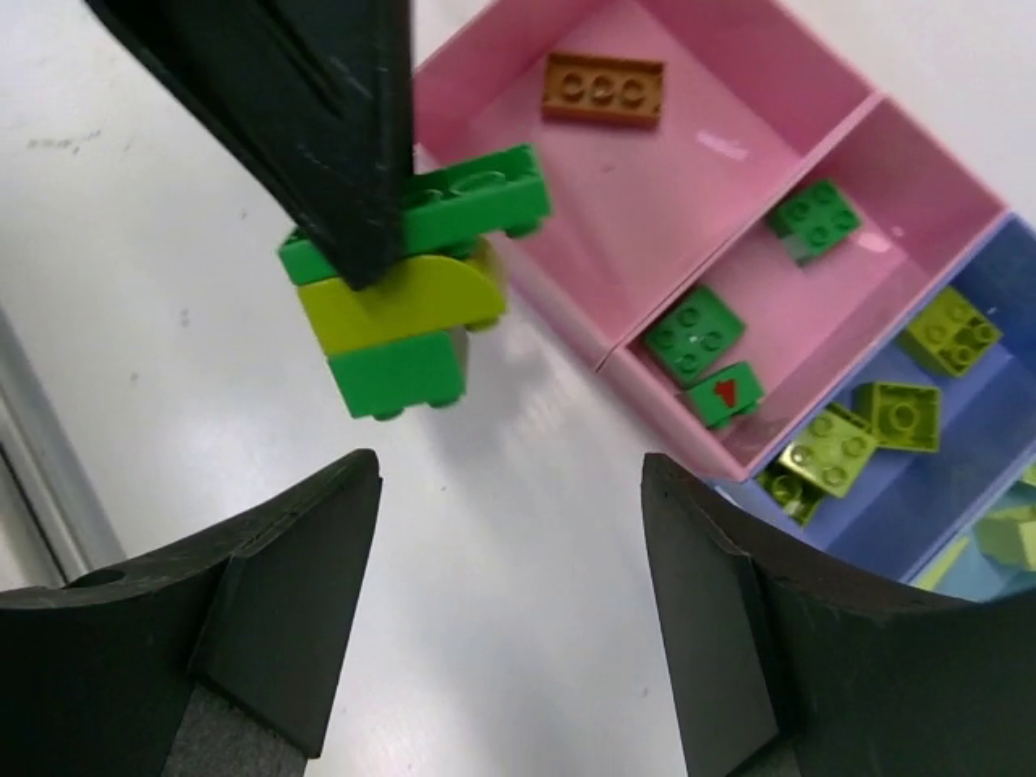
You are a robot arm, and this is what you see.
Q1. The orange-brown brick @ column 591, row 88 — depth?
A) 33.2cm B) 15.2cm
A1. A

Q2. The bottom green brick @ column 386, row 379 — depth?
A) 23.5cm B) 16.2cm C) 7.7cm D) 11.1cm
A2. B

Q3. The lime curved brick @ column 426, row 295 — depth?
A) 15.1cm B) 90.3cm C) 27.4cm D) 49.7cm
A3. A

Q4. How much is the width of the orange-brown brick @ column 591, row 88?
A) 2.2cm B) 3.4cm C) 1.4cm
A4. B

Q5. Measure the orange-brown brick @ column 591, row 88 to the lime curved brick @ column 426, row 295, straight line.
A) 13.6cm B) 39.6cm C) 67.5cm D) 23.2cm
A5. D

